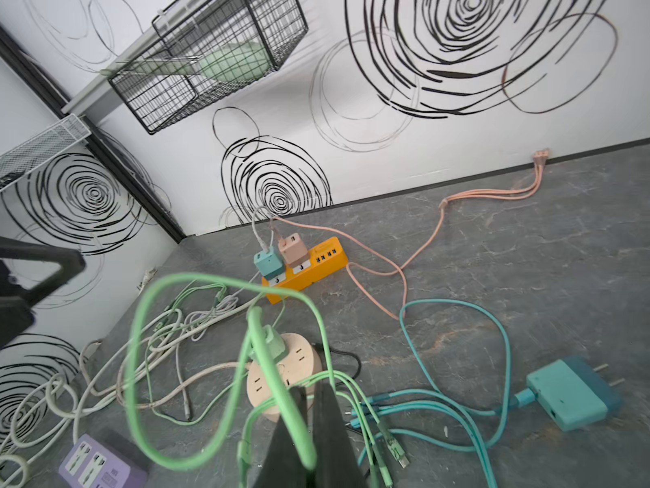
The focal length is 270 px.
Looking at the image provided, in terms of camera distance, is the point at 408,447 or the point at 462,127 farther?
the point at 462,127

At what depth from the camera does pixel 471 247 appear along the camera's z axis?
1.334 ft

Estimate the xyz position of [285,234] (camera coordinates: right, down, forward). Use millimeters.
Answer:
(-95, -21, 631)

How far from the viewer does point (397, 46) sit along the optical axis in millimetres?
440

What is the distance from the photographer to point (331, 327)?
0.41 meters

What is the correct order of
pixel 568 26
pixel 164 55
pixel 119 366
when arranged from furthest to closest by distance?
pixel 119 366, pixel 164 55, pixel 568 26

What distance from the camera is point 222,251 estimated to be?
27.47 inches

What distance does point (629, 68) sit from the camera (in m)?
0.39

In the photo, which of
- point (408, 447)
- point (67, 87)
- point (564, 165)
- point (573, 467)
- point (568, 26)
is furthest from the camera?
point (67, 87)

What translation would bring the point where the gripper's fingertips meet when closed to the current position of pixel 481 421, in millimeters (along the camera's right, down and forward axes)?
(155, 108, 175)

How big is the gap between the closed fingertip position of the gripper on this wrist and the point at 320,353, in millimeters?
305

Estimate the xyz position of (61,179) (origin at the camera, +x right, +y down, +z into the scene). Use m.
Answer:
(-0.677, -0.154, 0.654)

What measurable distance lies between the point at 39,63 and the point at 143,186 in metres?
0.34

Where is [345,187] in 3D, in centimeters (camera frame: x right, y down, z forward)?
(4.4, -12.3, 63.8)

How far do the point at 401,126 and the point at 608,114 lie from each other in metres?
0.29

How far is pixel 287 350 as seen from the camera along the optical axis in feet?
1.21

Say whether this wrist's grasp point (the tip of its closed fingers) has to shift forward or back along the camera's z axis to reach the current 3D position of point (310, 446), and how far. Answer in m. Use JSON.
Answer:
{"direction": "back", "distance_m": 0.030}

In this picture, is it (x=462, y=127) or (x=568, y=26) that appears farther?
(x=462, y=127)

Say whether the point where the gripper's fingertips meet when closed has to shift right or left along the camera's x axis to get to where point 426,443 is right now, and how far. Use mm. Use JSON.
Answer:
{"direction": "right", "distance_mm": 105}

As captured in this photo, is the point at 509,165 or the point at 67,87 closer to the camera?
the point at 509,165

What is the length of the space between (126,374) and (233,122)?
0.54 meters

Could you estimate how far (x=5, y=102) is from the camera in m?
0.57

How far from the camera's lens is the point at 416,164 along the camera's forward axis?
1.827 ft

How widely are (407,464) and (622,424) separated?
17.5cm

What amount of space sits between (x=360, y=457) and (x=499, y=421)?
0.14 metres

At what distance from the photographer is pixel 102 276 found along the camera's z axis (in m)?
0.71

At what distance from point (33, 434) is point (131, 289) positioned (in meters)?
0.35
